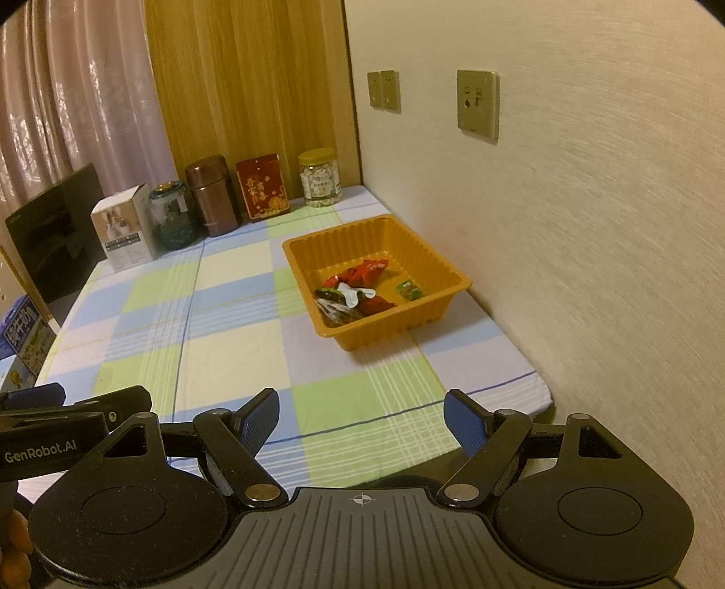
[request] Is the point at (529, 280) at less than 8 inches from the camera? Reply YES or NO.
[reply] NO
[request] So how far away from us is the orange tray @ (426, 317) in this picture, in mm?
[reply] 469 millimeters
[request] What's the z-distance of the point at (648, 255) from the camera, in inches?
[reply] 7.8 inches
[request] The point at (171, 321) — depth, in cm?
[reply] 55.9 centimeters
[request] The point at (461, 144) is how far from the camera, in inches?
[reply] 16.5 inches
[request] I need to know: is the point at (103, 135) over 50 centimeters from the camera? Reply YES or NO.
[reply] YES
